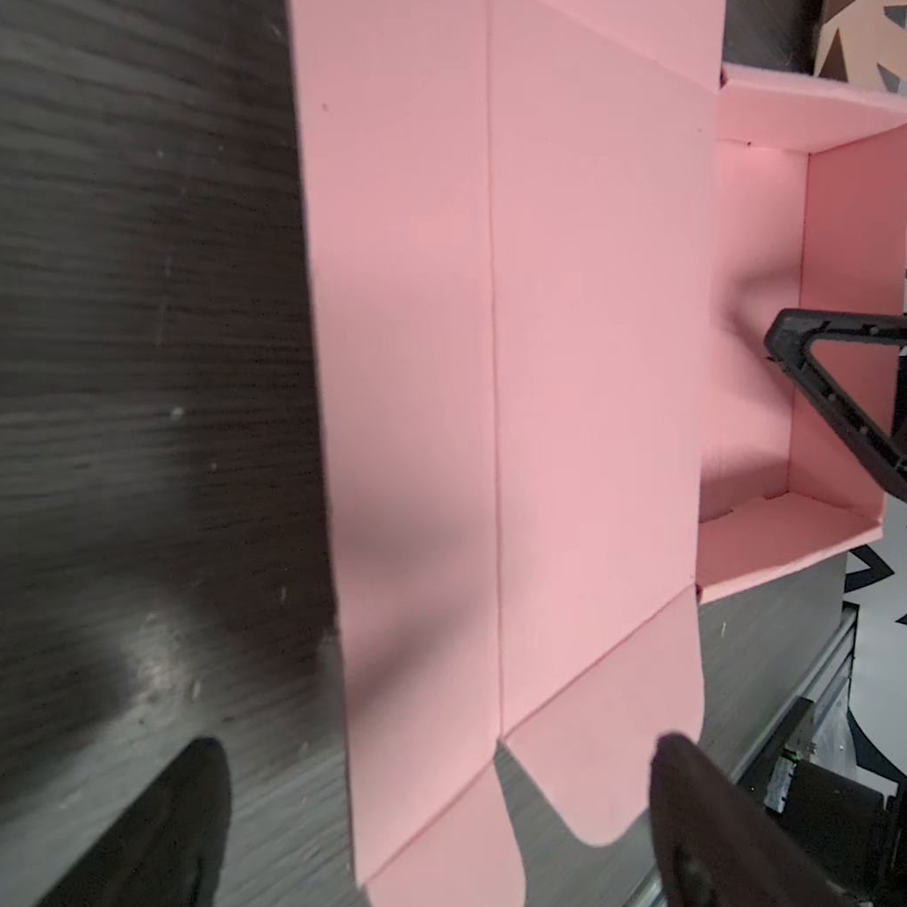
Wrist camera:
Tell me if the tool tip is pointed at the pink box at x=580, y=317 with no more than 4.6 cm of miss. nope
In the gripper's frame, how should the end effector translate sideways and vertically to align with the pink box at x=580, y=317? right by 1.4 in; up by 1.9 in
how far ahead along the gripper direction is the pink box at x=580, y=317 2.8 in
